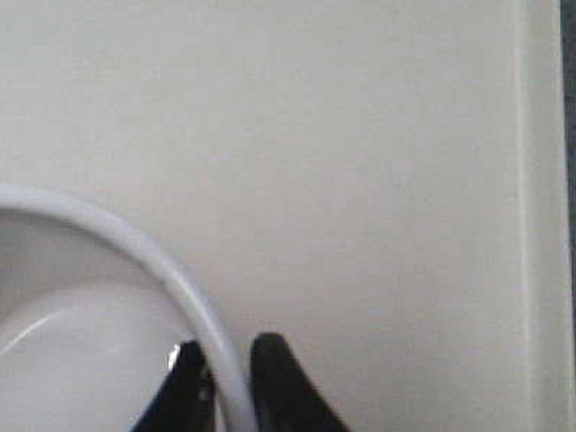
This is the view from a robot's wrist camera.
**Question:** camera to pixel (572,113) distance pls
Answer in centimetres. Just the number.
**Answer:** 25.0

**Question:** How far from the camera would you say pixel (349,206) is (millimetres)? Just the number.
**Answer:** 226

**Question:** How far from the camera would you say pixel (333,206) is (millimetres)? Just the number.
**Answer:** 225

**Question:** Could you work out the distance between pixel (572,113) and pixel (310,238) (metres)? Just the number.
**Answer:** 0.103

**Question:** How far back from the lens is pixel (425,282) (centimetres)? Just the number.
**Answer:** 22.9

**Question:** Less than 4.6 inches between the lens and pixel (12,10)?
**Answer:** no

